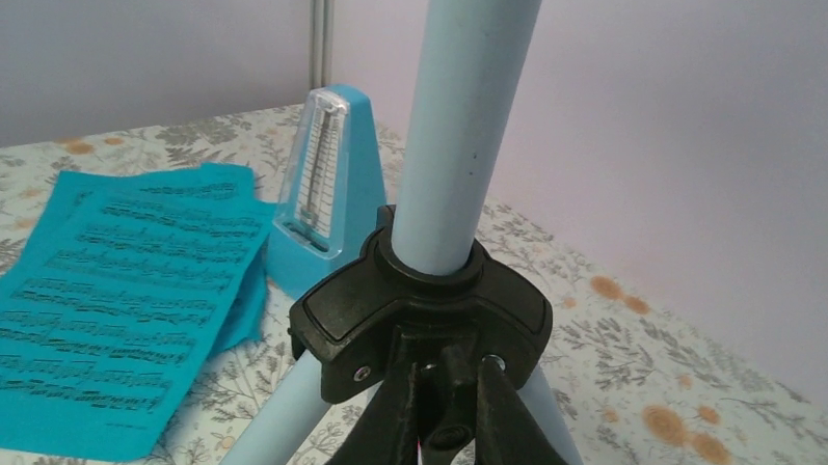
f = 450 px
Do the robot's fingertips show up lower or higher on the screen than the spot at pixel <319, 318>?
lower

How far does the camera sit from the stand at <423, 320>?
0.10 m

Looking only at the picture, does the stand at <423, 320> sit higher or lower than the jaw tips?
higher

